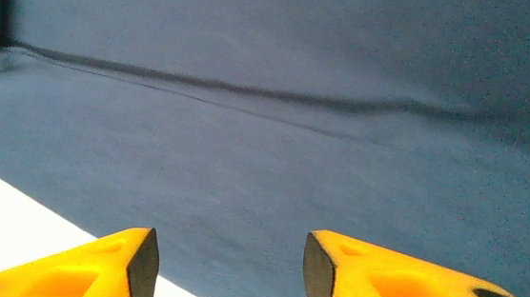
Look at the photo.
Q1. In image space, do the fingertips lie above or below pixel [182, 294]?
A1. above

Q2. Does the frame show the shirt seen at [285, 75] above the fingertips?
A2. yes

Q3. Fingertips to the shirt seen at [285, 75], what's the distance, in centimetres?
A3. 9.0 centimetres

